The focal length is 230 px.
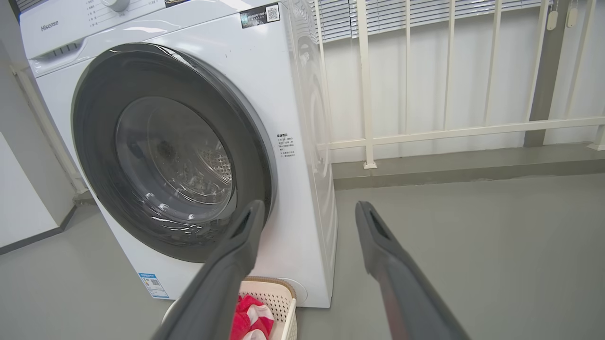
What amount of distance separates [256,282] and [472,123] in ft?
4.769

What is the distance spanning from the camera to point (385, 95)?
1.358m

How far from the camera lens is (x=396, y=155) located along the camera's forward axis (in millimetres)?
1544

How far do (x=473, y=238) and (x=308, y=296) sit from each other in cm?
66.7

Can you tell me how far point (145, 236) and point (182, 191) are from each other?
0.151 m

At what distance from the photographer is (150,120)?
536 millimetres

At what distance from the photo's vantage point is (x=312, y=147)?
1.758 feet

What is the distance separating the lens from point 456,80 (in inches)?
49.03

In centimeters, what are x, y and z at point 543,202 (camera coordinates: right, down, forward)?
(105.1, 5.9, 95.3)

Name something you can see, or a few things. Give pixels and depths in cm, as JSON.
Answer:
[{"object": "white railing", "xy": [449, 132], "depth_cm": 130.0}]

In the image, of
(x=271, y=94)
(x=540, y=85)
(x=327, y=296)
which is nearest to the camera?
(x=271, y=94)

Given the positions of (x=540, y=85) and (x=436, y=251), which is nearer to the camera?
(x=436, y=251)

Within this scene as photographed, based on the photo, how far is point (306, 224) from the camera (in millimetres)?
545

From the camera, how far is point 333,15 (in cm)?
117.7

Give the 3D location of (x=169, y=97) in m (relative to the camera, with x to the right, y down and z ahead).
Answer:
(-0.262, -0.182, 0.456)

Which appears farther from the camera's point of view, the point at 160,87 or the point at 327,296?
the point at 327,296

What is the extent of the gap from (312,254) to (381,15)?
4.099 ft

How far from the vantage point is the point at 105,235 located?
1.382 metres
